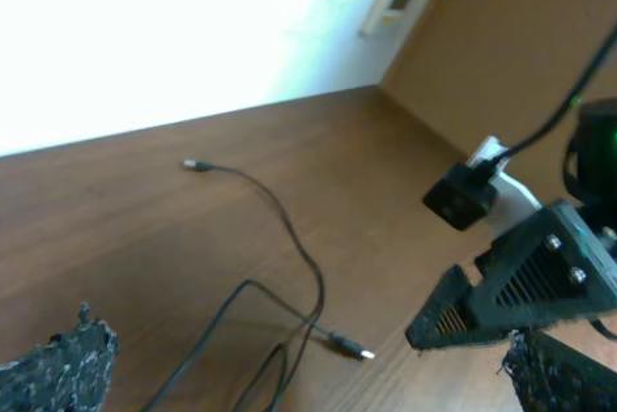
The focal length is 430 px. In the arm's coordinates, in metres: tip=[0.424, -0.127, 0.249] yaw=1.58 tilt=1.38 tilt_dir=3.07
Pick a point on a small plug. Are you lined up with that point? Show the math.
Small plug: at (348, 347)
Going straight down, the gripper lands: below the picture
Gap right in the picture ≈ 0.141 m
Gap up in the picture ≈ 0.192 m
Picture right, in the arm's axes = (cos(yaw), sin(yaw)) = (cos(1.58), sin(1.58)) = (-0.009, 1.000)
Picture up, in the arm's axes = (-sin(yaw), cos(yaw)) = (-1.000, -0.009)
Move = gap right × picture right + gap up × picture up = 0.141 × (-0.009, 1.000) + 0.192 × (-1.000, -0.009) = (-0.193, 0.139) m
Target = tip + move = (0.424, -0.127) + (-0.193, 0.139) = (0.231, 0.012) m
Distance to move = √((-0.193)² + 0.139²) = 0.238 m
Lined up (within 0.02 m)? 0.238 ≥ 0.02, so no
